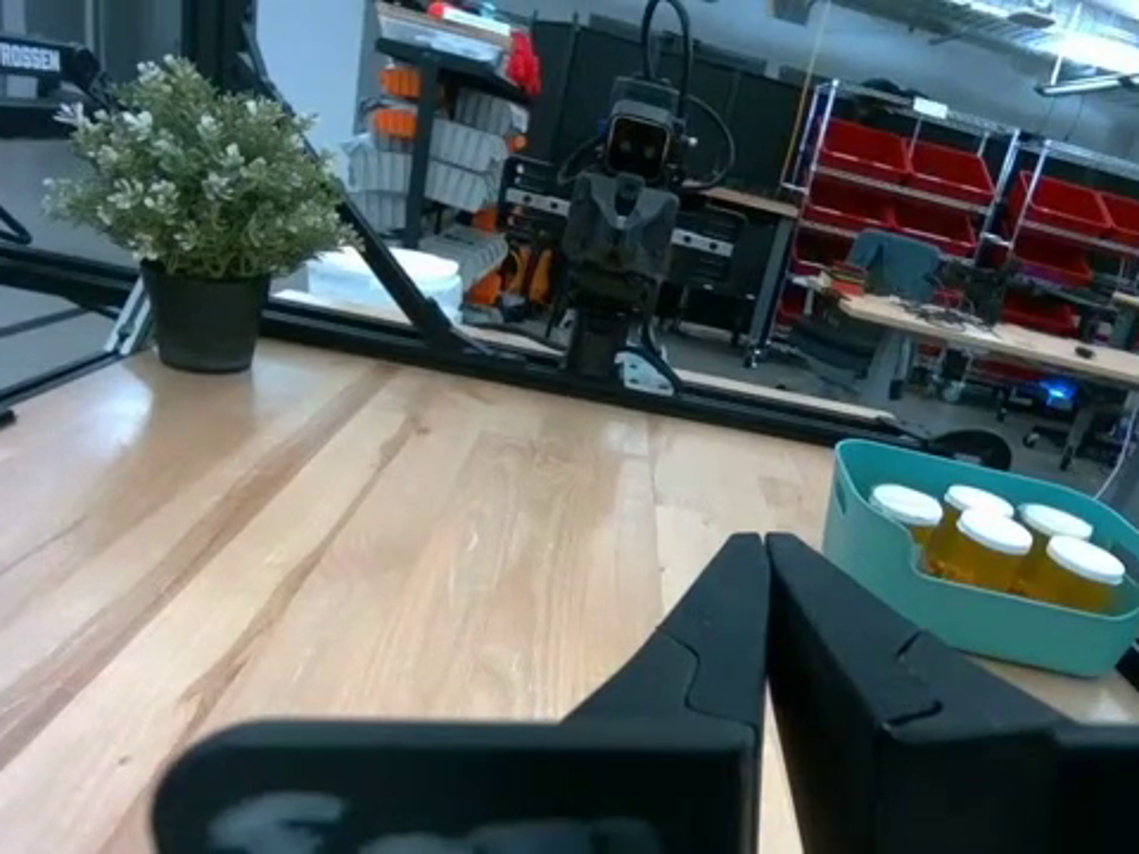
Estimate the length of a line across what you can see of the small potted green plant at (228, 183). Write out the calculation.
True size ≈ 16.0 cm
Opposite edges: (134, 255), (310, 122)
Apparent size = √((310 - 134)² + (255 - 122)²) = 221 px
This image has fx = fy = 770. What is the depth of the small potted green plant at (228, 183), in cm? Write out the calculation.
Depth = focal length × true size / apparent size = 770 × 16.0 / 221 = 55.7 cm
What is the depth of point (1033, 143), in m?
4.586
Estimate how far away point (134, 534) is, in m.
0.387
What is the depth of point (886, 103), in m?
4.499
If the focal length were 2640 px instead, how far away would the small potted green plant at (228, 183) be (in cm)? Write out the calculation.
Depth = focal length × true size / apparent size = 2640 × 16.0 / 221 = 191.1 cm
